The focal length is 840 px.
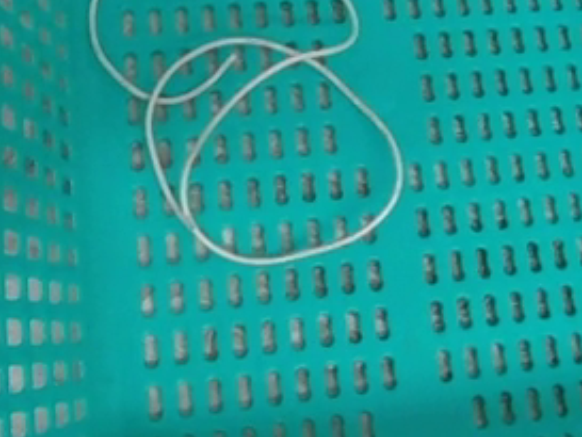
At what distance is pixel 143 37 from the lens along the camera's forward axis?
0.888 ft

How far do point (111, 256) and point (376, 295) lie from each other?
0.083 meters

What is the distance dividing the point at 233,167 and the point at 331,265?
1.72 inches

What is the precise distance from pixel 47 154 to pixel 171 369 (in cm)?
7.4

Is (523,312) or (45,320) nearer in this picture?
(45,320)

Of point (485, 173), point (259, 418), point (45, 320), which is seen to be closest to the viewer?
point (45, 320)

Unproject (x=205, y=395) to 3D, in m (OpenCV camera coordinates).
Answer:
(-0.025, 0.052, 0.257)

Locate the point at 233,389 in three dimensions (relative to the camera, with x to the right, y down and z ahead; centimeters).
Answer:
(-1.7, 5.0, 25.8)

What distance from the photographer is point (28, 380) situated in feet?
0.671

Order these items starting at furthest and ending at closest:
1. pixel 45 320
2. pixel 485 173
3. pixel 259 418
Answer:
pixel 485 173, pixel 259 418, pixel 45 320

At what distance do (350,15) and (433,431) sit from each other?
136mm

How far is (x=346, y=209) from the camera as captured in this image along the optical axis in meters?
0.270

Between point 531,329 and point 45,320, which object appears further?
point 531,329

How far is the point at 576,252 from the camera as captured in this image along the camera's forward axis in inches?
10.95

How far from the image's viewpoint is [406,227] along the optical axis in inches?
10.70

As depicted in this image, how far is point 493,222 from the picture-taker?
276 mm

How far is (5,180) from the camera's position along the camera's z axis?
200 millimetres

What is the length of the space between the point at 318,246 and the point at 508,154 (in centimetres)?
7.2

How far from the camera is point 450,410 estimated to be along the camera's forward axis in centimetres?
26.5

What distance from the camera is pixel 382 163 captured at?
27.4cm

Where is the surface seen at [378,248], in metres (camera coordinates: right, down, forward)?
(0.028, 0.009, 0.269)

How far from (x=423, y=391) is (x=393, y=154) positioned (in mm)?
75
